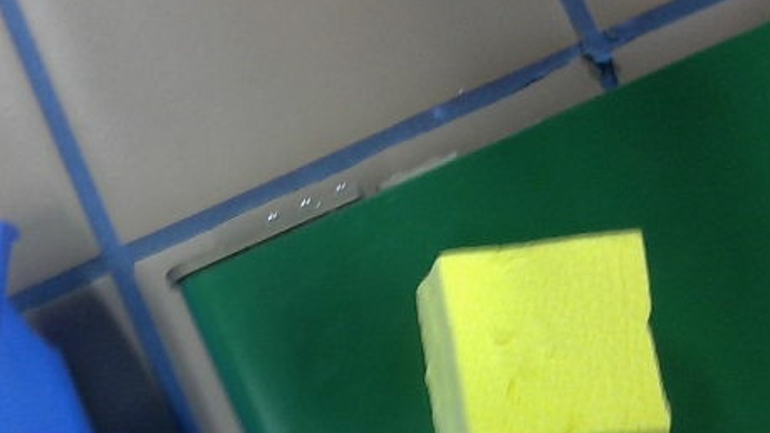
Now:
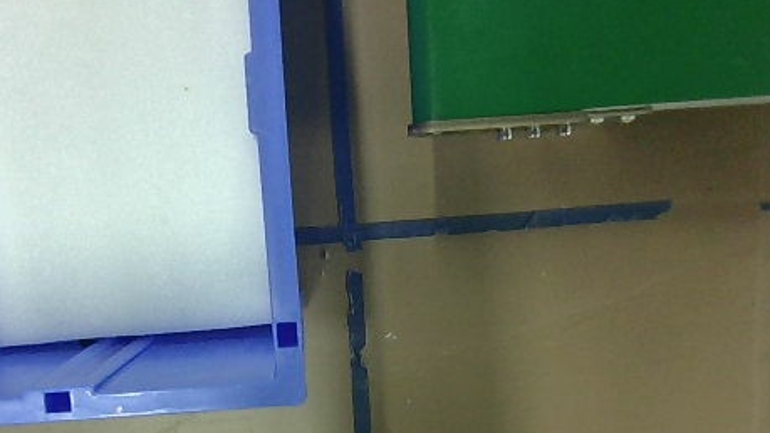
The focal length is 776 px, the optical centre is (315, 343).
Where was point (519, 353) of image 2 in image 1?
out of view
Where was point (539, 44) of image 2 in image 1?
out of view
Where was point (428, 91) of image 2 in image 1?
out of view
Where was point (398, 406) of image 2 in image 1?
out of view
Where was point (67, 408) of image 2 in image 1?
out of view
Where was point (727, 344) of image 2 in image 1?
out of view
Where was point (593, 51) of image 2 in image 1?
out of view
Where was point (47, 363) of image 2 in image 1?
out of view
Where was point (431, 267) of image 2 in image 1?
out of view
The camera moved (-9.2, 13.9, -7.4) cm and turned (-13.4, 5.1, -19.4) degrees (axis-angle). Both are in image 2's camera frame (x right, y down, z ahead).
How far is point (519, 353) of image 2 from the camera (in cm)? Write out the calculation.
In image 1: out of view, so can't triangulate
Estimated depth ≈ 45.7 cm
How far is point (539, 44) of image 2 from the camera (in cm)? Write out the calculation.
In image 1: out of view, so can't triangulate
Estimated depth ≈ 36.2 cm
